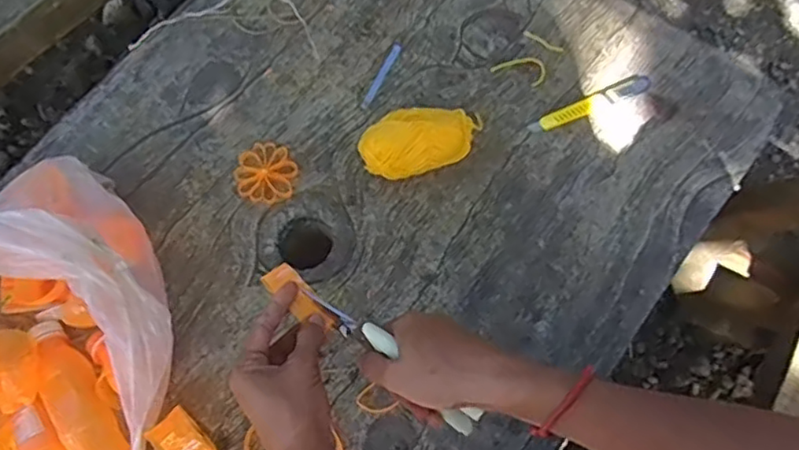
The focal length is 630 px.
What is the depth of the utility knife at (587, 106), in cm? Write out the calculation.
Edge pixels: (528, 129), (649, 79)
Physical span across the view ≈ 14.1 cm
Span in pixels = √((649 - 528)² + (129 - 79)²) = 131 px
Depth = focal length · physical span / span in pixels = 630 · 14.1 / 131 = 67.8 cm
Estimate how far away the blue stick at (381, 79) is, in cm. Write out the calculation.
Edge pixels: (400, 43), (363, 107)
Physical span across the view ≈ 8.1 cm
Span in pixels = √((400 - 363)² + (107 - 43)²) = 74 px
Depth = focal length · physical span / span in pixels = 630 · 8.1 / 74 = 69.0 cm
